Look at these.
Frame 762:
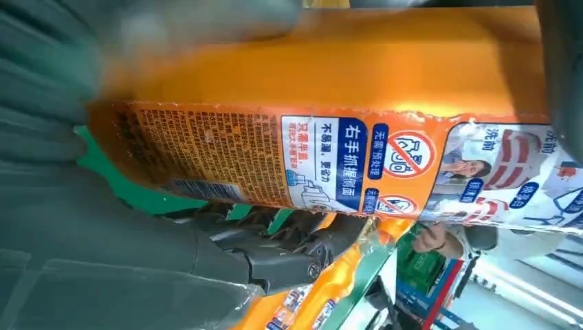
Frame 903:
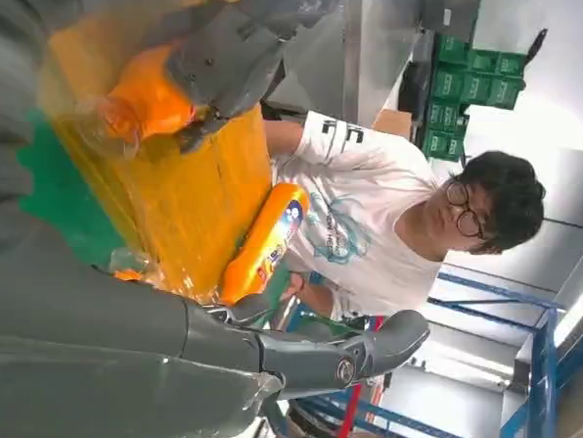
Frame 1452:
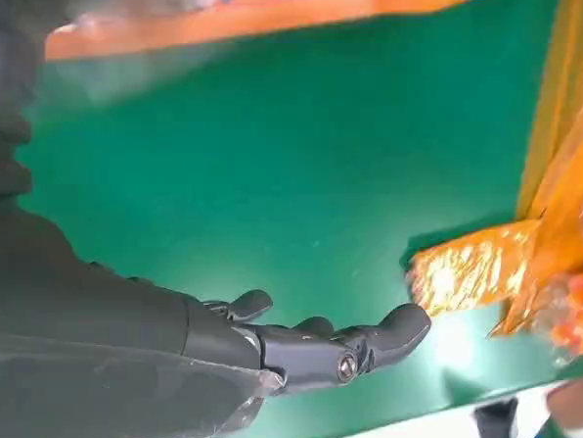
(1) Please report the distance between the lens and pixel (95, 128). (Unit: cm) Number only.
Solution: 24.8
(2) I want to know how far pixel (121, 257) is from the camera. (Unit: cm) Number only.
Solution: 32.3
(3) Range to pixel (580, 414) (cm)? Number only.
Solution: 67.7
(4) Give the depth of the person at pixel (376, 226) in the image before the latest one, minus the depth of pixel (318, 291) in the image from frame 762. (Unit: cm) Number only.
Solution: 47.3
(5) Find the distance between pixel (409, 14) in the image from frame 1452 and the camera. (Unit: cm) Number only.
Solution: 22.6
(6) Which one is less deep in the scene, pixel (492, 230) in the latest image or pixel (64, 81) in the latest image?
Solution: pixel (64, 81) in the latest image
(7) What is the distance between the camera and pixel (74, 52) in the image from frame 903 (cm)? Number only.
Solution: 37.1
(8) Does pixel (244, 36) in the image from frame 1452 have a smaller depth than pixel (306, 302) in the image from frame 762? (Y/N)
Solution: Y
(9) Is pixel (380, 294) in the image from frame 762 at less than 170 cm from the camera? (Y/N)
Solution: Y
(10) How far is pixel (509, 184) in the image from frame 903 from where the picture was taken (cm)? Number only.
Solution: 68.3
